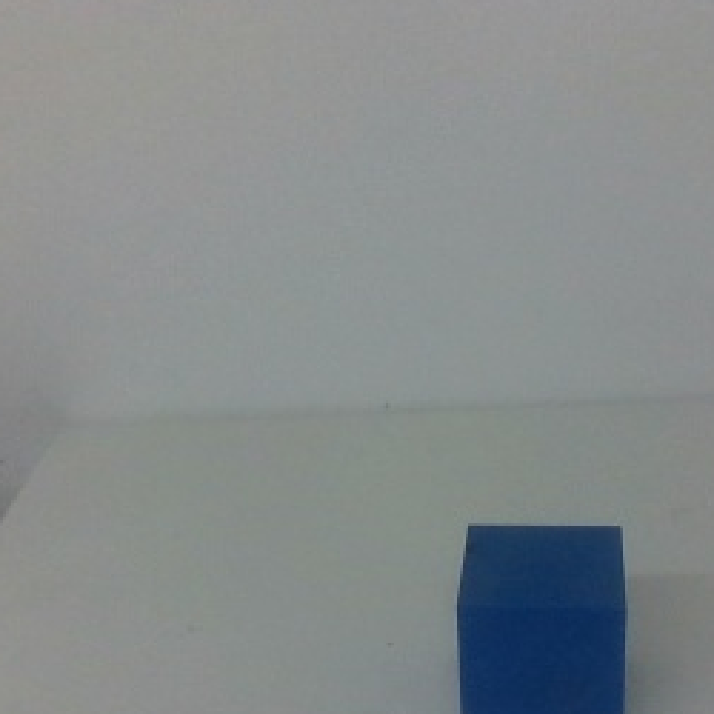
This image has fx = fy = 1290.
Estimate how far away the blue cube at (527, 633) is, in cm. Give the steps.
Actual size ≈ 4.9 cm
Opposite edges: (457, 632), (623, 636)
Size in pixels = √((623 − 457)² + (636 − 632)²) = 166 px
Depth = focal length × actual size / size in pixels = 1290 × 4.9 / 166 = 38.1 cm
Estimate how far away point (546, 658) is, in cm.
39.3
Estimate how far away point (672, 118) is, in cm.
58.3
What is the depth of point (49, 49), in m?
0.582
